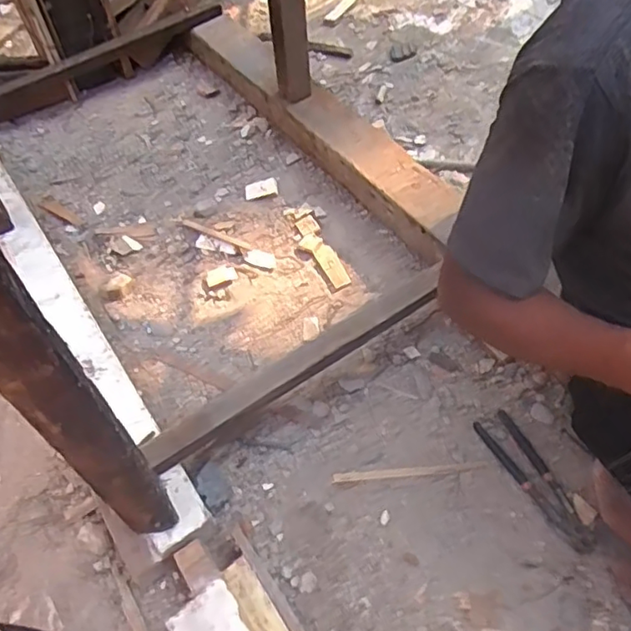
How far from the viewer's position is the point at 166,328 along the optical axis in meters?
1.04

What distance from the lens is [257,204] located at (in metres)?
1.21

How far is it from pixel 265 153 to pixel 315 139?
154mm

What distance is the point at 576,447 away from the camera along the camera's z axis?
0.85m

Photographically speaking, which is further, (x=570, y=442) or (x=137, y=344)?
(x=137, y=344)

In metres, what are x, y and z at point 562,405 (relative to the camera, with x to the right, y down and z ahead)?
(0.374, 0.136, 0.886)

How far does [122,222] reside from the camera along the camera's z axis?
120.6 centimetres

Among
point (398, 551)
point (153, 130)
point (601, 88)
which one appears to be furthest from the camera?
point (153, 130)

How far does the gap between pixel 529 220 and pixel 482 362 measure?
457mm

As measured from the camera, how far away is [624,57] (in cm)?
43.1

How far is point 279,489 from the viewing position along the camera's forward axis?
84.5cm

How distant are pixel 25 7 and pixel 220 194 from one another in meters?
0.70

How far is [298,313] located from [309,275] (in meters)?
0.08

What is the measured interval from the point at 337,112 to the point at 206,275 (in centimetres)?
46.7

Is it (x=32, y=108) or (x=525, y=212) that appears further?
(x=32, y=108)

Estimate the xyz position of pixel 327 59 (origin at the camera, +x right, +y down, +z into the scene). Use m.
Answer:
(0.031, -0.636, 1.475)

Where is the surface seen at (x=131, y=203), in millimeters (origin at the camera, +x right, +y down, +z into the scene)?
(-375, -229, 1234)

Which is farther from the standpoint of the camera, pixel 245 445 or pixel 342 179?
pixel 342 179

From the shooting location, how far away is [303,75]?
1205 millimetres

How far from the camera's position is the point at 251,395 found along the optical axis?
0.82 meters

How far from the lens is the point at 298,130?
4.129 ft

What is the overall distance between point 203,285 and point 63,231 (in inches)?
12.90

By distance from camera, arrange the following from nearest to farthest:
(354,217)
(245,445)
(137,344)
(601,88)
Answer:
(601,88) < (245,445) < (137,344) < (354,217)
